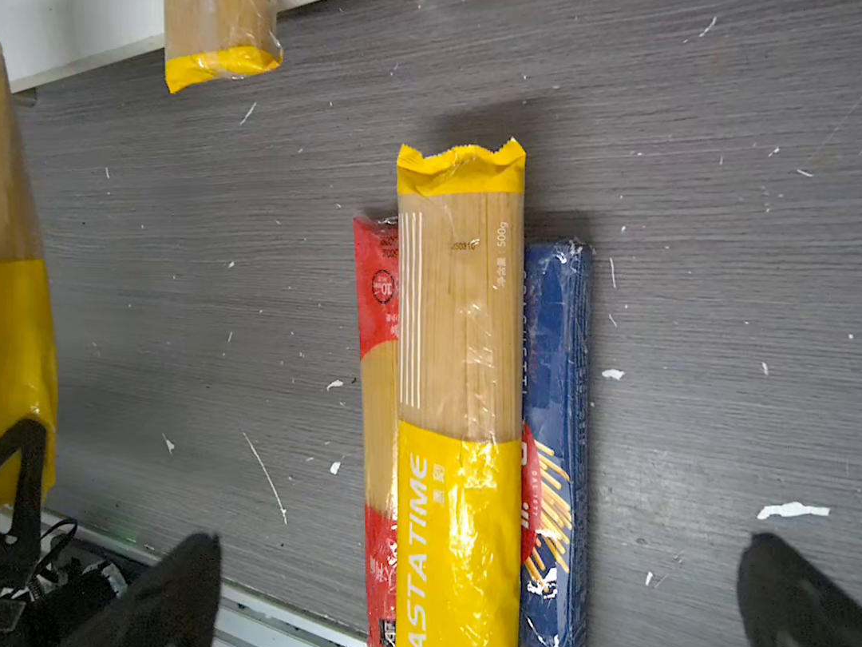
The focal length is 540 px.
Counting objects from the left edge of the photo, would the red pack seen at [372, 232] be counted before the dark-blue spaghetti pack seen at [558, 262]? yes
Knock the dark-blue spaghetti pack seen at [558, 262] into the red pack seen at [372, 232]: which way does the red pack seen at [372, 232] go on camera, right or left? left
